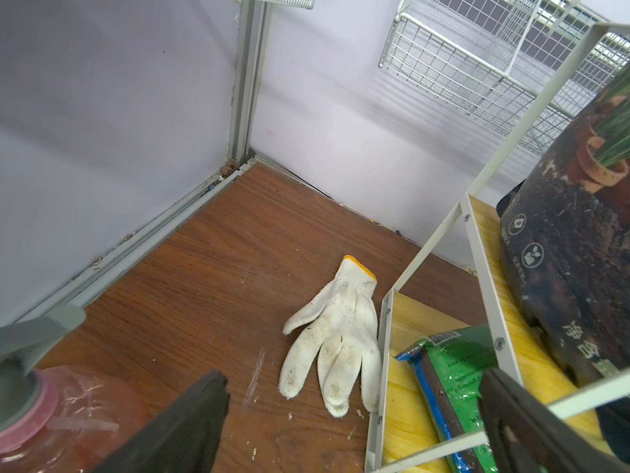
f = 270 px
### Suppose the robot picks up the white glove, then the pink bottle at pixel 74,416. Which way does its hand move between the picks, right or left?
left

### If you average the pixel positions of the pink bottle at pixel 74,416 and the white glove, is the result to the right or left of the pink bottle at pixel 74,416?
right

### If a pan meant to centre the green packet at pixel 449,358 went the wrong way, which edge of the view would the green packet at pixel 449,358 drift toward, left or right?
right

